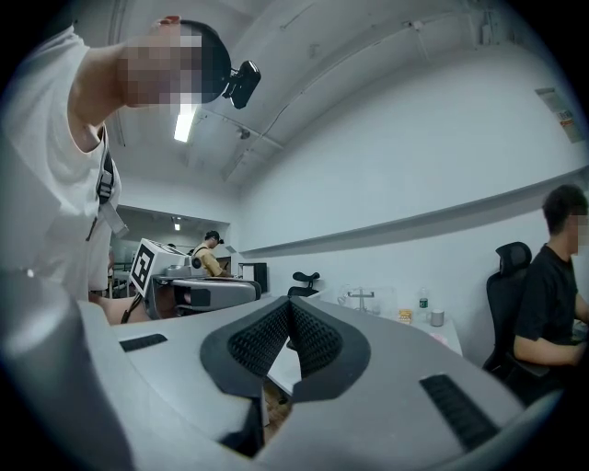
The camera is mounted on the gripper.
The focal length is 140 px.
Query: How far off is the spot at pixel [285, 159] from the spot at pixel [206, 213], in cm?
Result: 190.7 cm.
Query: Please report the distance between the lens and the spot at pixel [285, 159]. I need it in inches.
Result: 77.6 in.
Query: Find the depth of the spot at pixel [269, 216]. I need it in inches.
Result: 83.3 in.
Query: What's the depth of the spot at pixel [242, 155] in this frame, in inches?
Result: 85.4 in.
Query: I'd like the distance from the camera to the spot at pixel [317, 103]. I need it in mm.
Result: 1379 mm.
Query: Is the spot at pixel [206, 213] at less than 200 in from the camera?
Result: Yes.
